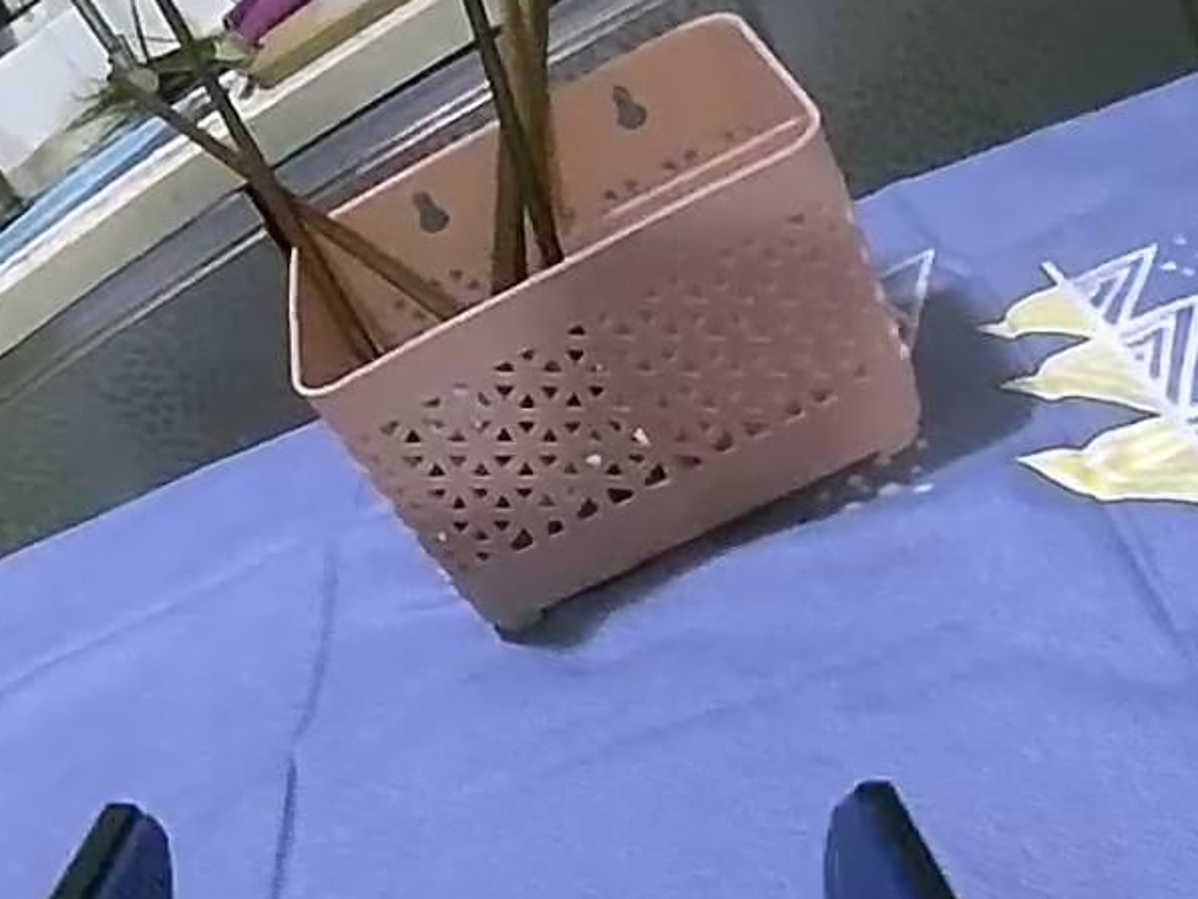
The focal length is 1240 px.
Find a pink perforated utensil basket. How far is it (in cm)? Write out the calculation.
Position in the image: (702, 358)
Edge pixels: (343, 442), (850, 206)
Apparent size = √((850 - 343)² + (442 - 206)²) = 559 px
Actual size ≈ 15.7 cm
Depth = focal length · actual size / apparent size = 1240 · 15.7 / 559 = 34.8 cm
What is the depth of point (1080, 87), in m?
0.900
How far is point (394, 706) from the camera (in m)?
0.399
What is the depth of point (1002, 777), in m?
0.261
